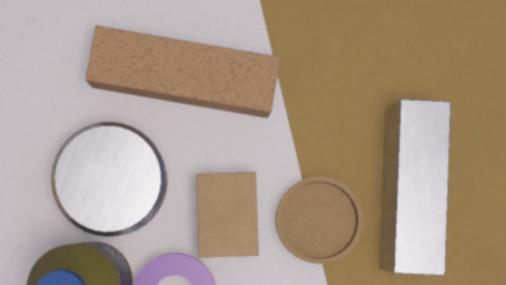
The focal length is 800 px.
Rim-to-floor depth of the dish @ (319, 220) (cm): 1.0
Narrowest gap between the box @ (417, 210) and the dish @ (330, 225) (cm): 1.6
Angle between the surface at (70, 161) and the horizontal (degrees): 0
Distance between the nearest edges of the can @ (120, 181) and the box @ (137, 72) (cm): 2.6
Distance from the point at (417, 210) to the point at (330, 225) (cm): 7.4
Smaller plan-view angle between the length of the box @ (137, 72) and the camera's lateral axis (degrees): 10
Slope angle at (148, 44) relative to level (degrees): 0
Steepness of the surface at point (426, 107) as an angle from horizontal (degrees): 0
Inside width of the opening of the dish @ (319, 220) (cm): 5.9
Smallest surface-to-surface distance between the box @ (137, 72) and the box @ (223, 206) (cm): 4.5
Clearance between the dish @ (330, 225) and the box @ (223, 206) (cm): 1.5
